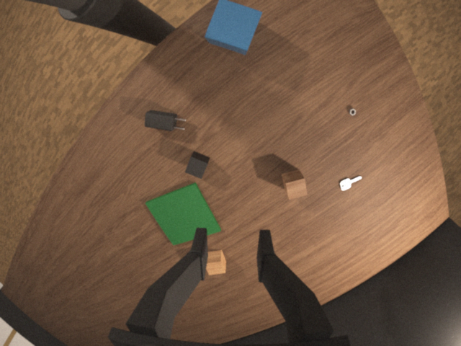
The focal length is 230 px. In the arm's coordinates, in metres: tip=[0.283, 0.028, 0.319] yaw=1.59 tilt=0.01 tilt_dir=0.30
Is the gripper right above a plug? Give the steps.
Plug: pixel (162, 120)
Going straight down, the gripper lands at: (235, 142)
Error right in the picture: about -0.102 m
Error up in the picture: about 0.037 m
Picture right, in the arm's axes = (cos(yaw), sin(yaw)) = (cos(1.59), sin(1.59)) = (-0.019, 1.000)
Picture up, in the arm's axes = (-sin(yaw), cos(yaw)) = (-1.000, -0.019)
Move = error right * picture right + error up * picture up = -0.102 * (-0.019, 1.000) + 0.037 * (-1.000, -0.019) = (-0.035, -0.103) m
New position = tip + move = (0.283, 0.028) + (-0.035, -0.103) = (0.248, -0.075) m
Length of the move = sqrt((-0.035)^2 + (-0.103)^2) = 0.109 m
Lined up (within 0.02 m)? 0.109 >= 0.02, so no
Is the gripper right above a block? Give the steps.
Block: pixel (197, 164)
Going straight down, the gripper lands at: (235, 142)
Error right in the picture: about -0.054 m
Error up in the picture: about -0.027 m
Picture right, in the arm's axes = (cos(yaw), sin(yaw)) = (cos(1.59), sin(1.59)) = (-0.019, 1.000)
Picture up, in the arm's axes = (-sin(yaw), cos(yaw)) = (-1.000, -0.019)
Move = error right * picture right + error up * picture up = -0.054 * (-0.019, 1.000) + (-0.027) * (-1.000, -0.019) = (0.028, -0.053) m
New position = tip + move = (0.283, 0.028) + (0.028, -0.053) = (0.311, -0.025) m
Length of the move = sqrt(0.028^2 + (-0.053)^2) = 0.060 m
Lined up (within 0.02 m)? 0.060 >= 0.02, so no
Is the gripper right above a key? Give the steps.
Key: pixel (348, 182)
Going straight down, the gripper lands at: (235, 142)
Error right in the picture: about 0.195 m
Error up in the picture: about -0.061 m
Picture right, in the arm's axes = (cos(yaw), sin(yaw)) = (cos(1.59), sin(1.59)) = (-0.019, 1.000)
Picture up, in the arm's axes = (-sin(yaw), cos(yaw)) = (-1.000, -0.019)
Move = error right * picture right + error up * picture up = 0.195 * (-0.019, 1.000) + (-0.061) * (-1.000, -0.019) = (0.057, 0.196) m
New position = tip + move = (0.283, 0.028) + (0.057, 0.196) = (0.340, 0.224) m
Length of the move = sqrt(0.057^2 + 0.196^2) = 0.204 m
Lined up (within 0.02 m)? 0.204 >= 0.02, so no
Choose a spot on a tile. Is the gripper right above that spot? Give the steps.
Tile: pixel (183, 213)
Going straight down, the gripper lands at: (235, 142)
Error right in the picture: about -0.086 m
Error up in the picture: about -0.125 m
Picture right, in the arm's axes = (cos(yaw), sin(yaw)) = (cos(1.59), sin(1.59)) = (-0.019, 1.000)
Picture up, in the arm's axes = (-sin(yaw), cos(yaw)) = (-1.000, -0.019)
Move = error right * picture right + error up * picture up = -0.086 * (-0.019, 1.000) + (-0.125) * (-1.000, -0.019) = (0.127, -0.084) m
New position = tip + move = (0.283, 0.028) + (0.127, -0.084) = (0.410, -0.056) m
Length of the move = sqrt(0.127^2 + (-0.084)^2) = 0.152 m
Lined up (within 0.02 m)? 0.152 >= 0.02, so no
